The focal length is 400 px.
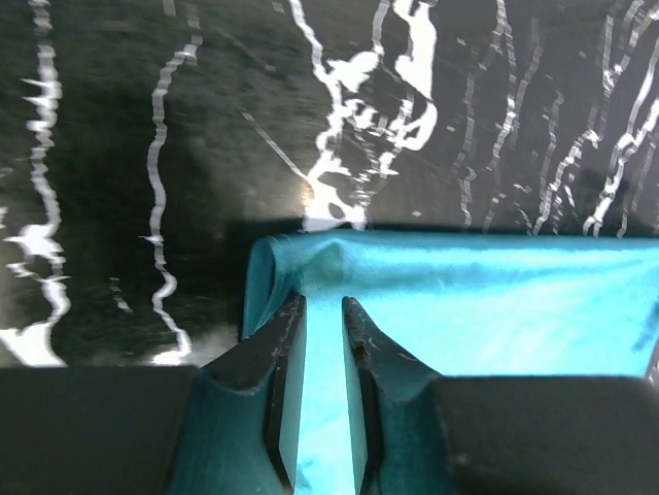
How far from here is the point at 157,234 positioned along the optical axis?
0.12 metres

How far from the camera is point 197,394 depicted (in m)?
0.04

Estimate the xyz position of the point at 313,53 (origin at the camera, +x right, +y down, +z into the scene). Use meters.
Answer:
(-0.006, -0.064, 0.129)

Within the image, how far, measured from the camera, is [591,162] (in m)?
0.24

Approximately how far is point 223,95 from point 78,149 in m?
0.04

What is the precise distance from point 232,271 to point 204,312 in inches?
0.67

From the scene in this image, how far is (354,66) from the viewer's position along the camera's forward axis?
0.453ft

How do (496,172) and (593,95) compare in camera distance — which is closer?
(496,172)

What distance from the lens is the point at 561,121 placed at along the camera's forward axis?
214 millimetres

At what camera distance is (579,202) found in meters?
0.25

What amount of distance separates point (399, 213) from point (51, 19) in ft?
0.42

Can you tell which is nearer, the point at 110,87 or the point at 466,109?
the point at 110,87

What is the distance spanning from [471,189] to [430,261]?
4.0cm

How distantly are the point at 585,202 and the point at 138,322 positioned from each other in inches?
10.43

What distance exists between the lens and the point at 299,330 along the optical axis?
0.12 m

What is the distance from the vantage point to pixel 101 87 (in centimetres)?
10.2

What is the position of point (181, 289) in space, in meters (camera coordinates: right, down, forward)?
(-0.048, 0.012, 0.130)

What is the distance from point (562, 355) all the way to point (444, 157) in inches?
8.84

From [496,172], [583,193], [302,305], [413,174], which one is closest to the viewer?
[302,305]

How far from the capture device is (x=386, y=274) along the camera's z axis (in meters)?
0.18

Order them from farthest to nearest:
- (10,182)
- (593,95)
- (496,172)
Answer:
(593,95) > (496,172) > (10,182)

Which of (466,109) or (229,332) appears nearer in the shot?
(229,332)

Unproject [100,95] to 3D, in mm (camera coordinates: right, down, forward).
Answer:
(-59, -40, 102)
